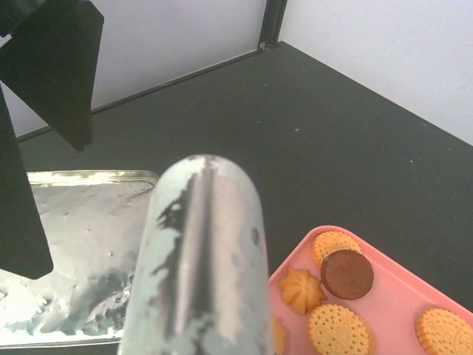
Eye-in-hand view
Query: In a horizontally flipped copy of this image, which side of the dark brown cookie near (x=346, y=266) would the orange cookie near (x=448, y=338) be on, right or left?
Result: left
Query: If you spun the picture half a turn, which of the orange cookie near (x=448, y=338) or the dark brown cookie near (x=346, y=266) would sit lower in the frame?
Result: the dark brown cookie
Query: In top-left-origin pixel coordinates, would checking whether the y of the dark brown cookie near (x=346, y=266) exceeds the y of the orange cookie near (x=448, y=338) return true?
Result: no
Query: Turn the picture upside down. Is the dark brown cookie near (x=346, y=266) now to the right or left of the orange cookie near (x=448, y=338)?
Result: right
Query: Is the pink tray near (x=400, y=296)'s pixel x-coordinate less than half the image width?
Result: no
